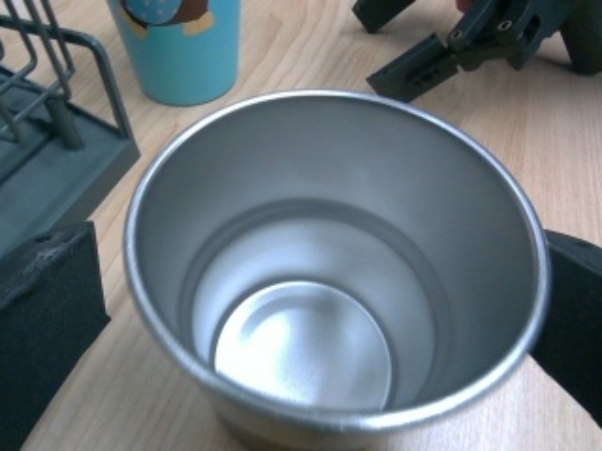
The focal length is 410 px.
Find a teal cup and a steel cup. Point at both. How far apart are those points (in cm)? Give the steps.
Teal cup: at (177, 46), depth ≈ 20.1 cm
Steel cup: at (335, 254), depth ≈ 13.0 cm
Difference in the image plane ≈ 11.8 cm
Depth difference = 20.1 − 13.0 = 7.1 cm
Straight-line distance = √(difference in the image plane² + depth difference²) = √(11.8² + 7.1²) = 13.8 cm
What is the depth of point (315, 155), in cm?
11.8
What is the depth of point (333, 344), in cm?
12.8
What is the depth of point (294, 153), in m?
0.117
